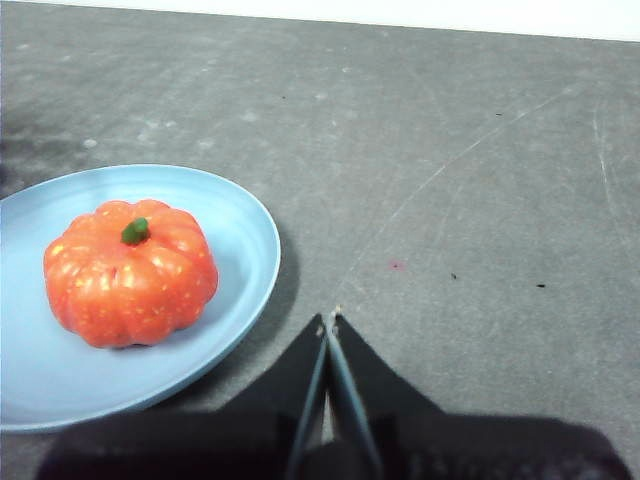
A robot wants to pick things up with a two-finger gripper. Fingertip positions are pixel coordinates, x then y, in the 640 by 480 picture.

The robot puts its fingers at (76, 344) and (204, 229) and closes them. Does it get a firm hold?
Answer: Yes

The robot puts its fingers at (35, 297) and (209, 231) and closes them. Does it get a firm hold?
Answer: Yes

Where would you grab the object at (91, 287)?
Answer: [[36, 307], [218, 246]]

